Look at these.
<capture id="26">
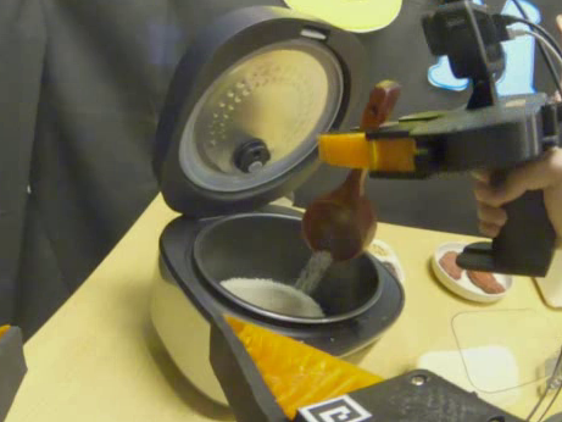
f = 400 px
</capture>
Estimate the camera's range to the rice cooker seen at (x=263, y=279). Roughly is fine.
21 inches.
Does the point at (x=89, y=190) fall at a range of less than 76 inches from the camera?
Yep.
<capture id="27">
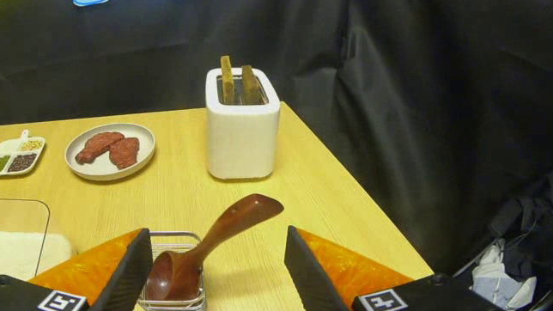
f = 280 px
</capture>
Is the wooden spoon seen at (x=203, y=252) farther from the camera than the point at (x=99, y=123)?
Nope.
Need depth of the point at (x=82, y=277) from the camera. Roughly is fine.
3 inches.
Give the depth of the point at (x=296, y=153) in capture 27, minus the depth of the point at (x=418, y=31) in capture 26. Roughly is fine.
-10 inches.
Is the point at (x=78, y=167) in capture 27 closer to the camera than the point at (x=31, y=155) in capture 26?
Yep.
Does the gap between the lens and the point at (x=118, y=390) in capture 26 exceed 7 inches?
Yep.
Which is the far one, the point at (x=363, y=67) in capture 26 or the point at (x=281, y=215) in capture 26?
The point at (x=281, y=215) in capture 26.
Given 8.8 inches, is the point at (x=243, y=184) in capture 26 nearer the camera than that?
Nope.
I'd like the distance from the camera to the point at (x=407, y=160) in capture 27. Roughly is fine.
32 inches.
